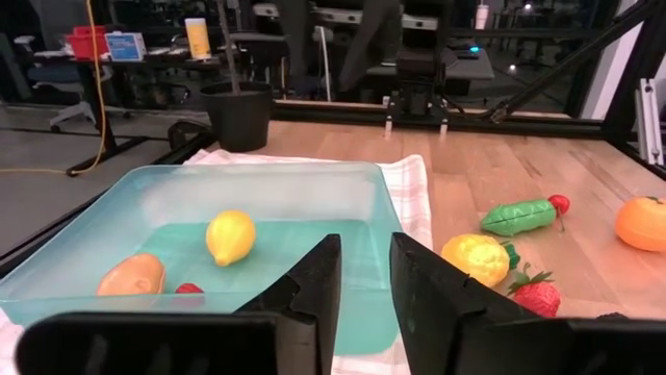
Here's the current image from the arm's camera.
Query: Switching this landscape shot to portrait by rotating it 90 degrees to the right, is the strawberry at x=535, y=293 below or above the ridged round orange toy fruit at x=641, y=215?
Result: above
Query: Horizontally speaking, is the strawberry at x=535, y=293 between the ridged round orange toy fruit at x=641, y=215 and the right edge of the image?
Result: no
